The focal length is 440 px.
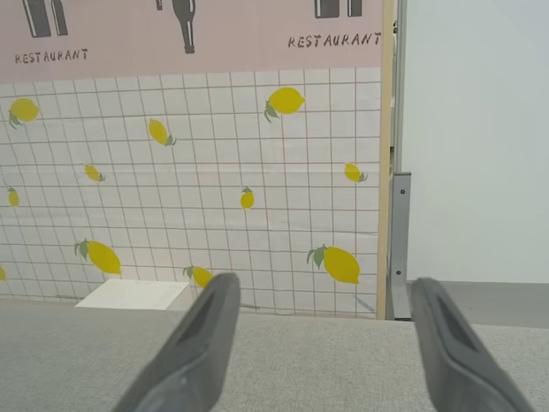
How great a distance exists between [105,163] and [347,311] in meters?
0.641

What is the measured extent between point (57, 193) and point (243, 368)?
85.2cm

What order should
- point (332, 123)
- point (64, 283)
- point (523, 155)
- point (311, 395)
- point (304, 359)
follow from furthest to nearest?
point (64, 283), point (523, 155), point (332, 123), point (304, 359), point (311, 395)

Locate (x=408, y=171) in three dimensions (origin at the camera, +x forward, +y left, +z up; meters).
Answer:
(1.022, -0.316, 0.081)

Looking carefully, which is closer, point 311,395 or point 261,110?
point 311,395

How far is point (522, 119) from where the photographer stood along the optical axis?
0.943 m

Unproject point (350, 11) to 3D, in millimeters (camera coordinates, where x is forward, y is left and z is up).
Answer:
(818, -139, 351)

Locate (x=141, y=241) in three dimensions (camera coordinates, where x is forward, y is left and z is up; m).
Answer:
(1.066, 0.312, -0.086)

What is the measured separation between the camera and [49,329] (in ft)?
1.632

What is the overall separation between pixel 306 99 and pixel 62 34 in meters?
0.515

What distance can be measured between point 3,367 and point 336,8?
0.748 meters

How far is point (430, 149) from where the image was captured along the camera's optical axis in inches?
39.67

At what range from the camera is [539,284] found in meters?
1.052

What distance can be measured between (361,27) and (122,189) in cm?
61.7

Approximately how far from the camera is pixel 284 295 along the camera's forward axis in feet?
3.346

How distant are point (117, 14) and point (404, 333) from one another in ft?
2.688

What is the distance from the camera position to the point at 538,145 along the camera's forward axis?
94.8cm

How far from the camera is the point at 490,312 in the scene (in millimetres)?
1082

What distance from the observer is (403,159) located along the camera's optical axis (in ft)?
3.372

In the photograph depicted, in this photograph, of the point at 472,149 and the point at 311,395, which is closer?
the point at 311,395

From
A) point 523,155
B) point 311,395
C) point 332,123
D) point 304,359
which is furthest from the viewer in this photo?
point 523,155

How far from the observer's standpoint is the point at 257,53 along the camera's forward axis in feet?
2.874

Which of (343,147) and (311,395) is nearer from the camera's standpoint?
(311,395)
